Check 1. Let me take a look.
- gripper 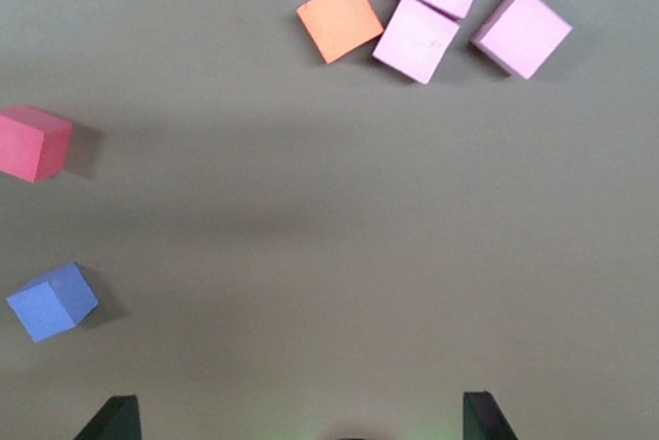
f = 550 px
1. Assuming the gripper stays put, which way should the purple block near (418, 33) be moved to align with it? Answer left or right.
left
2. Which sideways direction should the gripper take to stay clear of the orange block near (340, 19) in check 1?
left
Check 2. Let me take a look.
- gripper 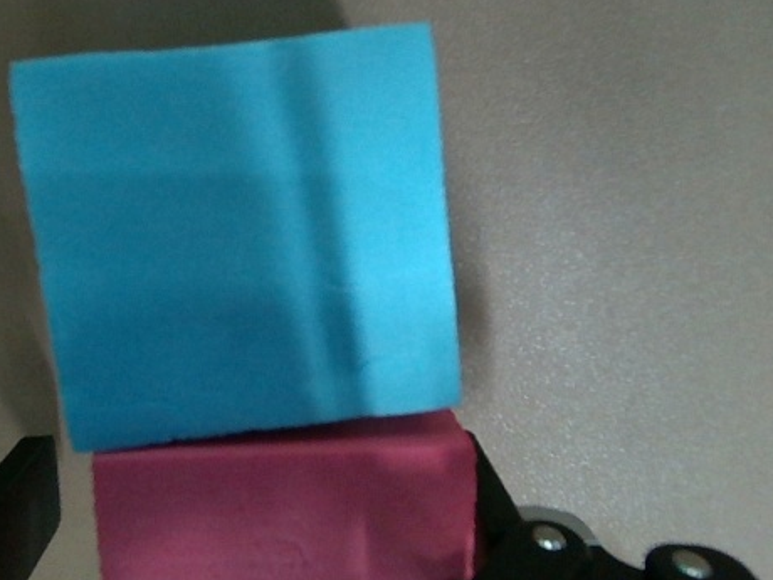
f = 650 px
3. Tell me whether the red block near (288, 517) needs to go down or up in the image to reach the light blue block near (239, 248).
up
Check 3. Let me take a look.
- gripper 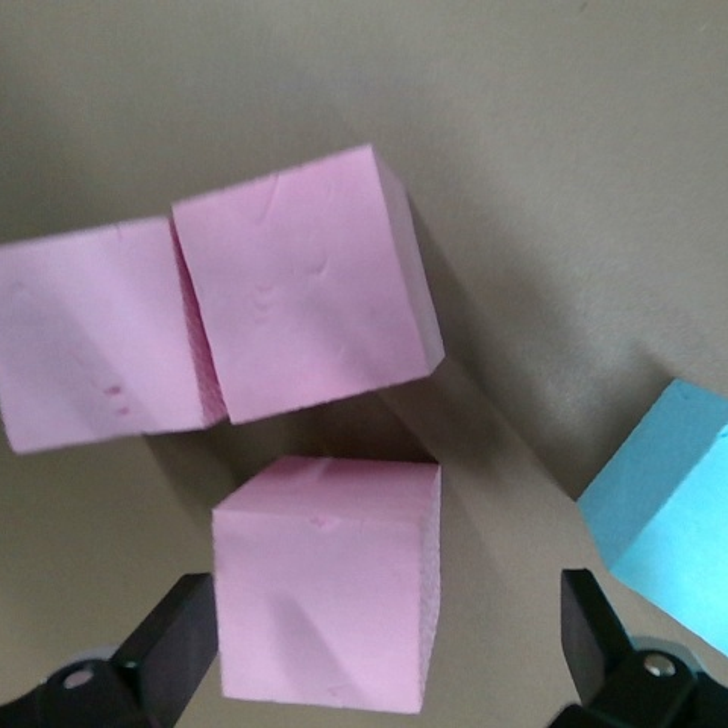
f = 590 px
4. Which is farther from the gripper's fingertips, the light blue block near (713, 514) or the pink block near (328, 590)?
light blue block
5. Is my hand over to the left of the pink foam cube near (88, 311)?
Nope
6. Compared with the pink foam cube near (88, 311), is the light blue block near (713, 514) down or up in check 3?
down
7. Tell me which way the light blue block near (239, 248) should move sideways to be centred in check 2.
right
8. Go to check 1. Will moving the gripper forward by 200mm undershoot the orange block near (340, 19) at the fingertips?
Yep
